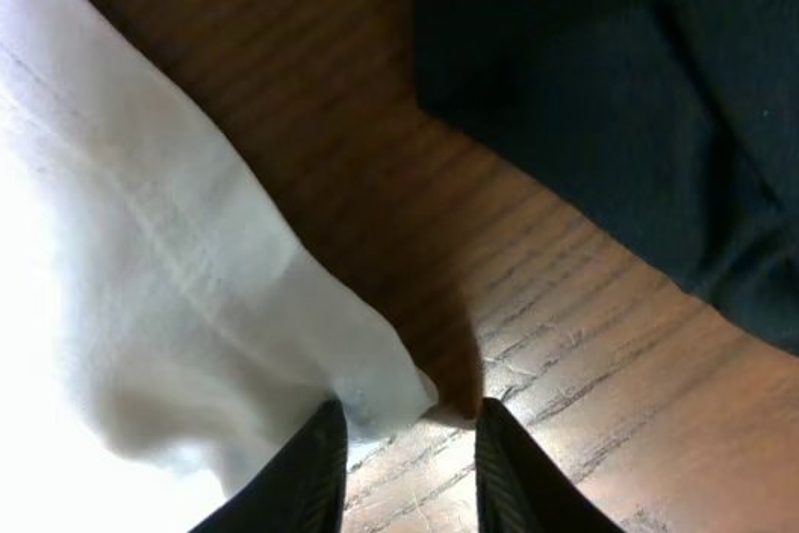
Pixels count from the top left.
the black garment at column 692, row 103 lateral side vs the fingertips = Right.
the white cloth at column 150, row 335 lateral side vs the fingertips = Left.
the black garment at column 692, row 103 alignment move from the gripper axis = Right by 0.046 m / up by 0.061 m.
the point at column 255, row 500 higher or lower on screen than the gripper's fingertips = Lower.
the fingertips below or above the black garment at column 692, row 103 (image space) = Below.
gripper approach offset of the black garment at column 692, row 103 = 0.011 m.
